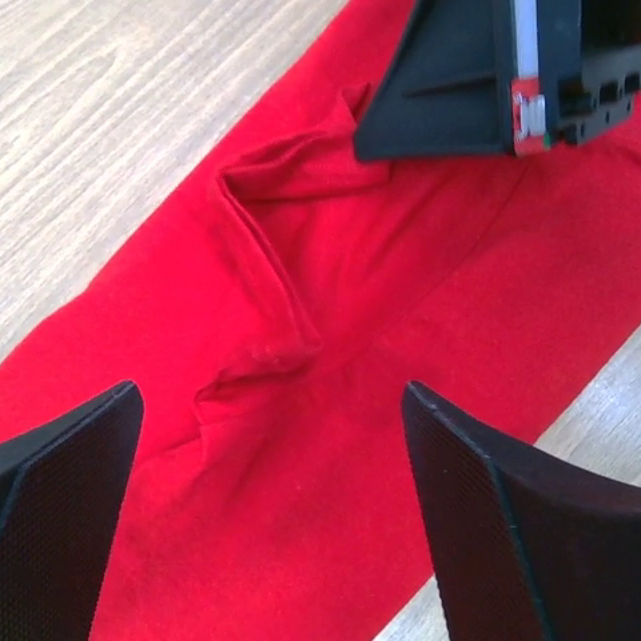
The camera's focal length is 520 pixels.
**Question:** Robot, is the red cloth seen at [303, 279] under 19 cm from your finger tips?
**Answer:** yes

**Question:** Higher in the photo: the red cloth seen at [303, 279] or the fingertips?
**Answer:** the red cloth seen at [303, 279]

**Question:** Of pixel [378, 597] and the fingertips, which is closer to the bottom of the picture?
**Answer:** pixel [378, 597]

